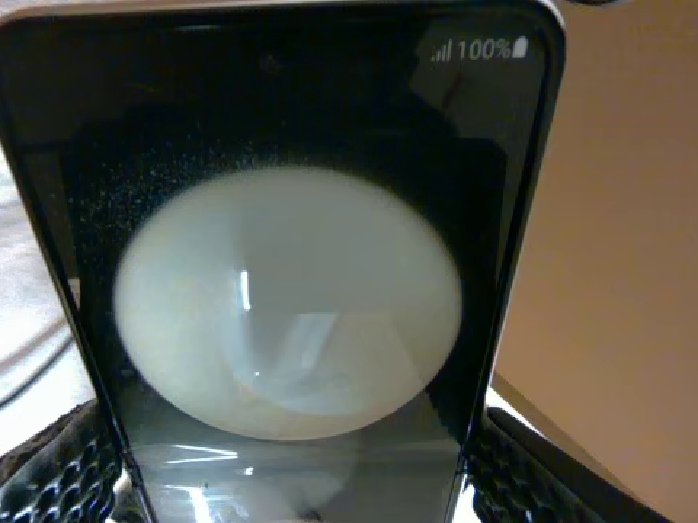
- What distance separates the phone at 275,154 from the camera?
- 6.4 centimeters
- Which vertical adjustment, up or down in the camera picture, aims the jaws straight at the phone at 275,154?
- up
